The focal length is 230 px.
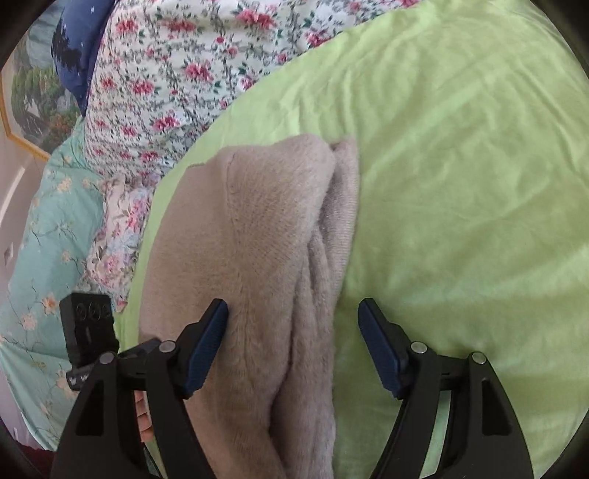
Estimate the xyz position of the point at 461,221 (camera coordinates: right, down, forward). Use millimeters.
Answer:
(81, -10, 86)

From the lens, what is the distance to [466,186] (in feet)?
0.284

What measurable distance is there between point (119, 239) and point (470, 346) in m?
0.769

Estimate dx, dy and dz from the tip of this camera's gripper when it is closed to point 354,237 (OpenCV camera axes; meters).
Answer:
(0.038, -0.039, 0.008)

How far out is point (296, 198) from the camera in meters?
0.115

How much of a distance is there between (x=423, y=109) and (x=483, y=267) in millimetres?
107

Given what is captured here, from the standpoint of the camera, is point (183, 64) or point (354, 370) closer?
point (354, 370)

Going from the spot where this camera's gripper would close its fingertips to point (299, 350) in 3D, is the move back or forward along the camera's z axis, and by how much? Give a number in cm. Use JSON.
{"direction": "back", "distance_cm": 3.2}

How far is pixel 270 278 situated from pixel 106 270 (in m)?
0.722

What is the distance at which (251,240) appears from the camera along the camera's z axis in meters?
0.116

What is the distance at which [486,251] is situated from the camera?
7.2cm

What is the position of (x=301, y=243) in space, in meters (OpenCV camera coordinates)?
(0.004, 0.001, 0.110)

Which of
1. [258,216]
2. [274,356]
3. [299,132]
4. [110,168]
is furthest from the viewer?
[110,168]

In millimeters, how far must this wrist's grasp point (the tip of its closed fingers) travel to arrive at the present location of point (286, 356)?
37

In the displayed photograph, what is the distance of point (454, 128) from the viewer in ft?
0.312

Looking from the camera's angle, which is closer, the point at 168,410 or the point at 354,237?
the point at 168,410

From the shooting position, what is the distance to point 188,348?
74 millimetres

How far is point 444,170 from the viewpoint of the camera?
0.099 meters

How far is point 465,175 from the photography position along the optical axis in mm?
88

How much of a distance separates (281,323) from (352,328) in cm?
4.2

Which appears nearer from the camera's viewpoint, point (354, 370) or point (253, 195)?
point (354, 370)

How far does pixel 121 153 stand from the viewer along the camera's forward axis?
46.5 centimetres

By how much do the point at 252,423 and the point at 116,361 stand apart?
7.1 centimetres

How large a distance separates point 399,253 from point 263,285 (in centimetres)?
7.2

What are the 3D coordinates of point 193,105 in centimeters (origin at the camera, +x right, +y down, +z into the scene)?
(-18.9, -26.2, 34.6)

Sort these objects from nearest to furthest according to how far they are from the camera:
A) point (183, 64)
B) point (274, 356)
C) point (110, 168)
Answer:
point (274, 356) < point (183, 64) < point (110, 168)

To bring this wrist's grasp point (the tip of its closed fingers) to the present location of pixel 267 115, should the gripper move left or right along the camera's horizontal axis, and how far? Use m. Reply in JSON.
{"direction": "left", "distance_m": 0.032}
